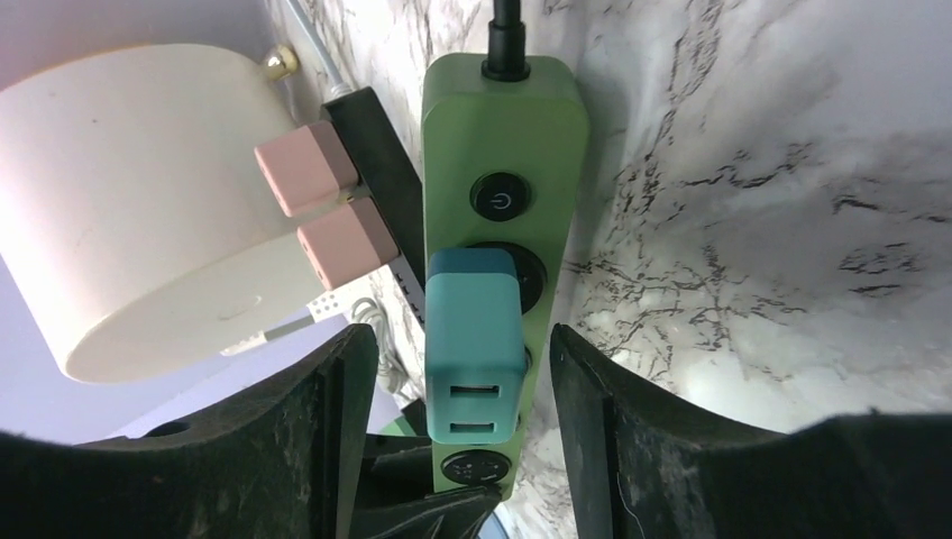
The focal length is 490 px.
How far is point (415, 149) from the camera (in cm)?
27.9
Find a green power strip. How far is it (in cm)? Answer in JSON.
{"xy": [504, 128], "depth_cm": 12.4}
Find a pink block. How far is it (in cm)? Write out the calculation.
Position in the image: (305, 163)
Endpoints: (270, 186), (344, 149)
Size in pixels = √((344 − 270)² + (186 − 149)²) = 83 px
Actual size ≈ 4.6 cm
Distance = focal length × actual size / size in pixels = 490 × 4.6 / 83 = 27.2 cm
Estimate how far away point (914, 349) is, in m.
0.102
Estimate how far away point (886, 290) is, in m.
0.101
